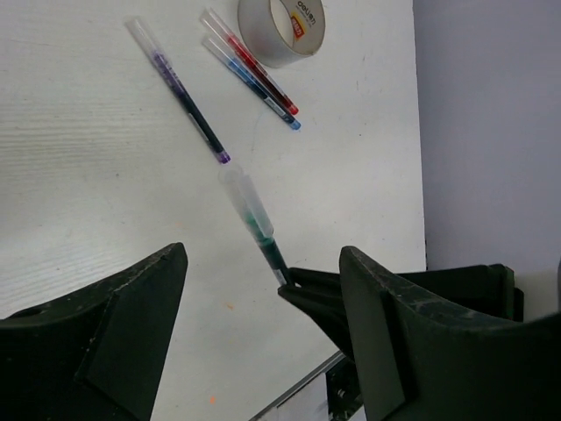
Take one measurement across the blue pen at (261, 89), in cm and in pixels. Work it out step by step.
Real span ≈ 13.9 cm
Endpoints: (206, 37), (300, 125)
Span in the image = sqrt((300 - 206)^2 + (125 - 37)^2) = 129 px
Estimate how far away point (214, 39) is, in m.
0.326
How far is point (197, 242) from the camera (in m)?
0.330
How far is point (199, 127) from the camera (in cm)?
32.2
